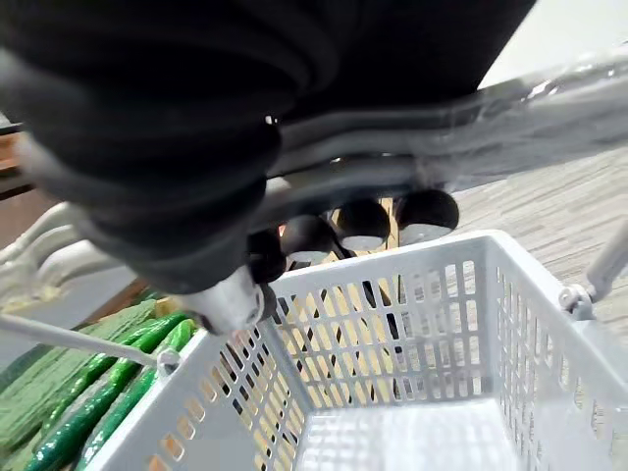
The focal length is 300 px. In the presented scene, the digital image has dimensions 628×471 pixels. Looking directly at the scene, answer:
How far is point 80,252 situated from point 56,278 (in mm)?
20

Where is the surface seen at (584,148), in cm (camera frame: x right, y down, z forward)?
(6.7, -2.4, 7.1)

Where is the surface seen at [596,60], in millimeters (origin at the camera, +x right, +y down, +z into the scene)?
(64, -41, 63)

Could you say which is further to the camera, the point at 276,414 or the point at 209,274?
the point at 276,414

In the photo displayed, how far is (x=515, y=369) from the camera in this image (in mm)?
233

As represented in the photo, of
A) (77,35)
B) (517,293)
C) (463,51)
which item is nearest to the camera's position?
(77,35)

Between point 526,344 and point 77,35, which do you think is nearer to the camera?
point 77,35

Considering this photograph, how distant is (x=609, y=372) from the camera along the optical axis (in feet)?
0.337

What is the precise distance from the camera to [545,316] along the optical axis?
0.515ft

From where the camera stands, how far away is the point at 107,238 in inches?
2.31

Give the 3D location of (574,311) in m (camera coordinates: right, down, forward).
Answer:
(0.120, 0.029, 0.132)

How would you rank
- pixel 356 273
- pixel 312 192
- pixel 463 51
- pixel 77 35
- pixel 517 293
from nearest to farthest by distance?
pixel 77 35, pixel 463 51, pixel 312 192, pixel 517 293, pixel 356 273

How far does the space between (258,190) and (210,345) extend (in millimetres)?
221

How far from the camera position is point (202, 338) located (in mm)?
245

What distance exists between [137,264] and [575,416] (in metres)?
0.187

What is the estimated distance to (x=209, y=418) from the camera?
0.230 m

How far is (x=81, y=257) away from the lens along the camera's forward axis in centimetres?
9.1

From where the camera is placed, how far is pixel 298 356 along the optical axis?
1.127 feet

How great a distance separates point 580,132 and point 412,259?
211 millimetres

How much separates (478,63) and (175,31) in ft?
0.198

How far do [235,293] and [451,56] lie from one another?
76 millimetres

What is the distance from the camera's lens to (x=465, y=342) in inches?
11.41
